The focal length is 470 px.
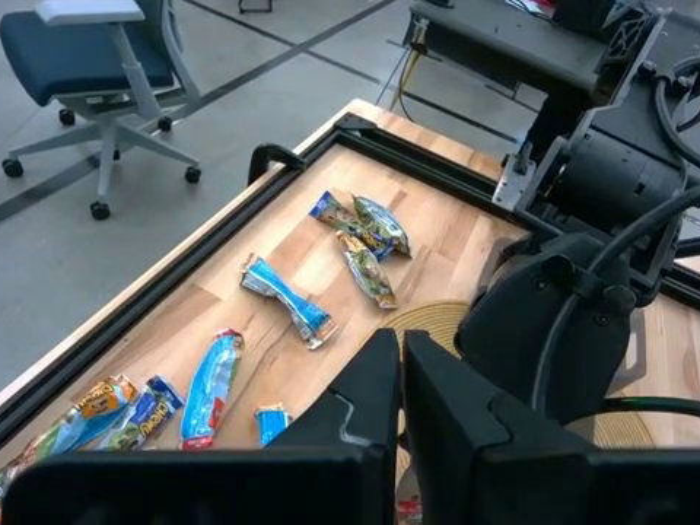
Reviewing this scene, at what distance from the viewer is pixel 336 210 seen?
66.4cm

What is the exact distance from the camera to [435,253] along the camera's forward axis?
676 millimetres

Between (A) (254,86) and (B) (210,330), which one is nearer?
(B) (210,330)

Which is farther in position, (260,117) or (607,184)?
(260,117)

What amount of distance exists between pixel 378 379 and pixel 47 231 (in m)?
1.849

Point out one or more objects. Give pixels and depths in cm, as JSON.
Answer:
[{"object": "snack bar", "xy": [283, 296], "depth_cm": 52.3}]

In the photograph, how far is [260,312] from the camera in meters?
0.533

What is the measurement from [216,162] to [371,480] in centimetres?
214.9

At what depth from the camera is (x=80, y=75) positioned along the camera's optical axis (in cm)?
140.2

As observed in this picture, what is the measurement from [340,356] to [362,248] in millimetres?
158

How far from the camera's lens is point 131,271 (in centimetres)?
156.0

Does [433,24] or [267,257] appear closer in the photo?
[267,257]

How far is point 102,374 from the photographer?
444mm

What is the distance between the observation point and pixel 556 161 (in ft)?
0.872

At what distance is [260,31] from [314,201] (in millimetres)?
2841

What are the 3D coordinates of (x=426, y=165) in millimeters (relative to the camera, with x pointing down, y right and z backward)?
(-166, 131, -809)

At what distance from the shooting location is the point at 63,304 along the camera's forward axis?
1425 mm

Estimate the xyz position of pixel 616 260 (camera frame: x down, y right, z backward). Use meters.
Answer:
(-0.001, 0.110, -0.193)
